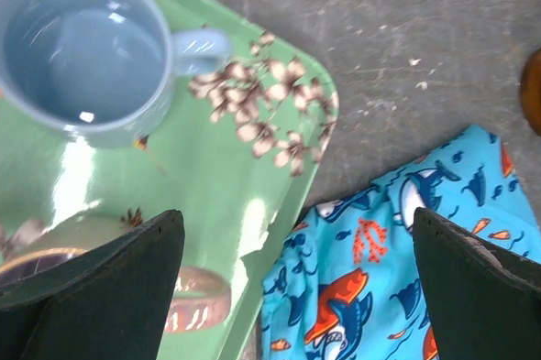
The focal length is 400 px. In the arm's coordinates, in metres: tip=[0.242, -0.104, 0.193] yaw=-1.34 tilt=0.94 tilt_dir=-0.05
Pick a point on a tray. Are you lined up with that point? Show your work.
Tray: at (209, 187)
Where the gripper would land if lowered straight down: (219, 195)
Error right in the image ≈ -0.008 m
Error up in the image ≈ 0.007 m
Image right, in the arm's axes = (cos(yaw), sin(yaw)) = (cos(-1.34), sin(-1.34)) = (0.229, -0.973)
Image up, in the arm's axes = (-sin(yaw), cos(yaw)) = (0.973, 0.229)
Move = error right × image right + error up × image up = -0.008 × (0.229, -0.973) + 0.007 × (0.973, 0.229) = (0.005, 0.009) m
Goal = tip + move = (0.242, -0.104) + (0.005, 0.009) = (0.247, -0.095) m
Distance to move = √(0.005² + 0.009²) = 0.010 m
Lined up (within 0.02 m)? 0.010 < 0.02, so yes
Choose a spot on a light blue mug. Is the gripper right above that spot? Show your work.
Light blue mug: at (81, 49)
Where the gripper would land if lowered straight down: (219, 195)
Error right in the image ≈ -0.099 m
Error up in the image ≈ 0.105 m
Image right, in the arm's axes = (cos(yaw), sin(yaw)) = (cos(-1.34), sin(-1.34)) = (0.229, -0.973)
Image up, in the arm's axes = (-sin(yaw), cos(yaw)) = (0.973, 0.229)
Move = error right × image right + error up × image up = -0.099 × (0.229, -0.973) + 0.105 × (0.973, 0.229) = (0.079, 0.120) m
Goal = tip + move = (0.242, -0.104) + (0.079, 0.120) = (0.321, 0.016) m
Distance to move = √(0.079² + 0.120²) = 0.144 m
Lined up (within 0.02 m)? 0.144 ≥ 0.02, so no
